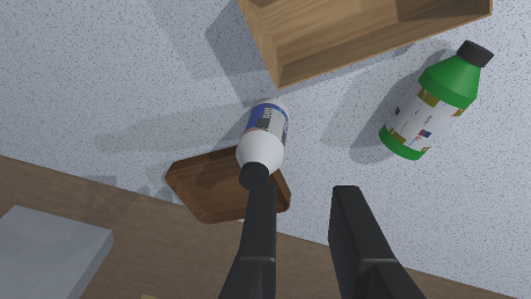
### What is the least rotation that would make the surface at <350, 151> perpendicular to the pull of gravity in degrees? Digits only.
0

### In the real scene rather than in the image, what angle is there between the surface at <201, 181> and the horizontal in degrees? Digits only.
0

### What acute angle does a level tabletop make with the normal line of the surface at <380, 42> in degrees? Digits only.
0

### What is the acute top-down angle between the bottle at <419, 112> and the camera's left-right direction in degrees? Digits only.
72

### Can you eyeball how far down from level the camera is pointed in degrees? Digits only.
52

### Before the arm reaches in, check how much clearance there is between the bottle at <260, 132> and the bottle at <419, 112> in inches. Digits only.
4.5

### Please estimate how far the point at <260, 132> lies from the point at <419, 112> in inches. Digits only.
6.7

